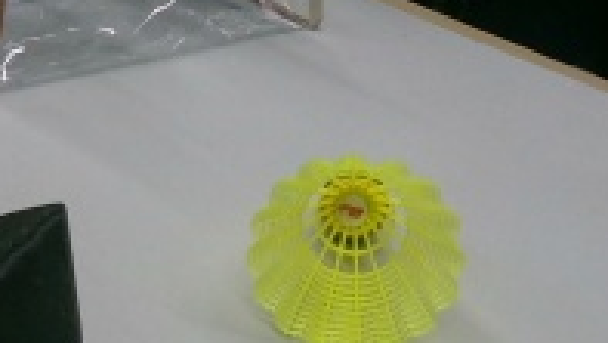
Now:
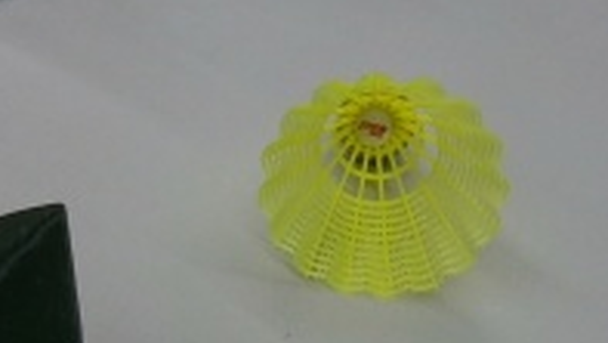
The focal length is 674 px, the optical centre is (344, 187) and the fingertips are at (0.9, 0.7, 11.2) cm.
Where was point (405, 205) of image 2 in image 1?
[377, 277]
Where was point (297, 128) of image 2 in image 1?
[284, 201]
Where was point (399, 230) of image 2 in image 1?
[371, 298]
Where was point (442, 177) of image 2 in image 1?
[410, 252]
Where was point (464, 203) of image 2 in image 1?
[427, 274]
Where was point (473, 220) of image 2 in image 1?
[435, 289]
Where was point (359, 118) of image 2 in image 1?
[339, 201]
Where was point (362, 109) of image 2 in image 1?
[342, 192]
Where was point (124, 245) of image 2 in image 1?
[121, 298]
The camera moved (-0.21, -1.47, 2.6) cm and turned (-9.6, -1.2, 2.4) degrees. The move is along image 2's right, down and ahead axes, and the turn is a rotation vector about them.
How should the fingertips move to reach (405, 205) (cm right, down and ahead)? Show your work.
Match in image 1: (377, 277)
Lens distortion: small
Corrected for the turn = (377, 277) rotated by (9.6, 1.2, -2.4) degrees = (392, 162)
Disparity in y = 162 - 205 = -43 px
Pixels from centre = 162 - 187 = -25 px
Depth = (focal length * move down - pixels from centre * move ahead) / disparity = (674 * (-1.47) - (-25) * 2.6) / (-43) = (-990.78 - (-65)) / (-43) = -925.78 / (-43) = 21.5 cm
Right of the camera = (x - centre x) * depth / focal length = (405 - 344) * 21.5 / 674 = 1.9 cm
Down from the camera = (y - centre y) * depth / focal length = (205 - 187) * 21.5 / 674 = 0.6 cm
From the fingertips = (right, down, depth) - fingertips = (1.9, 0.6, 21.5) - (0.9, 0.7, 11.2) = (1.0, -0.1, 10.3) cm
Between the fingers? no
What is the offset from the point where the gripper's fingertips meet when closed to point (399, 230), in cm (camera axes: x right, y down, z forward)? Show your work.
Match in image 1: (371, 298)
Lens distortion: small
Corrected for the turn = (371, 298) rotated by (9.6, 1.2, -2.4) degrees = (387, 183)
Disparity in y = 183 - 230 = -47 px
Pixels from centre = 183 - 187 = -4 px
Depth = (focal length * move down - pixels from centre * move ahead) / disparity = (674 * (-1.47) - (-4) * 2.6) / (-47) = (-990.78 - (-10.4)) / (-47) = -980.38 / (-47) = 20.9 cm
Right of the camera = (x - centre x) * depth / focal length = (399 - 344) * 20.9 / 674 = 1.7 cm
Down from the camera = (y - centre y) * depth / focal length = (230 - 187) * 20.9 / 674 = 1.3 cm
From the fingertips = (right, down, depth) - fingertips = (1.7, 1.3, 20.9) - (0.9, 0.7, 11.2) = (0.8, 0.6, 9.7) cm
Between the fingers? no
